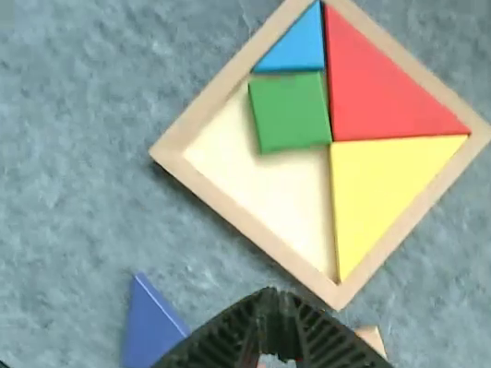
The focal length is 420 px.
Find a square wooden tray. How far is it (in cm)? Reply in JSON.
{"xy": [250, 190], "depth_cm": 20.4}
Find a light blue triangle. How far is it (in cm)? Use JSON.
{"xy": [295, 51], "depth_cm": 19.7}
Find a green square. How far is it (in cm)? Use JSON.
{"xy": [289, 111], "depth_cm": 19.7}
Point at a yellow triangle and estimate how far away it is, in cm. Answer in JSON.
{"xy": [384, 184], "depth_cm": 20.1}
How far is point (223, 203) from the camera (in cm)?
19.8
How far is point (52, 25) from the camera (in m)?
0.20
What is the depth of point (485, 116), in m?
0.21
